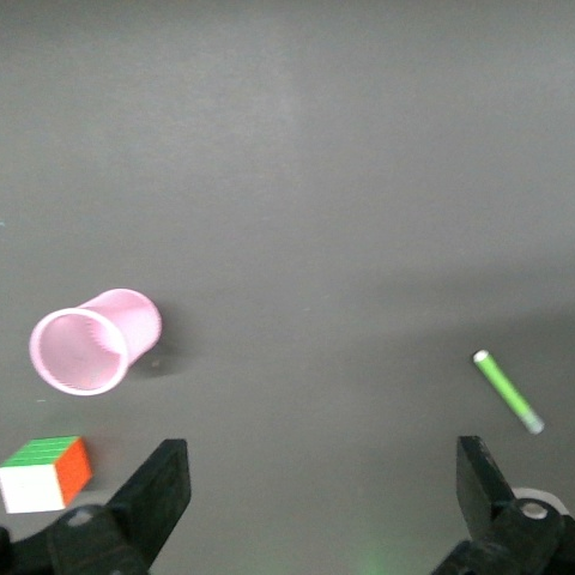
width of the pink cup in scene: 86 millimeters
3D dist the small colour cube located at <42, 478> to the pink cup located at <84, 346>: 159 millimeters
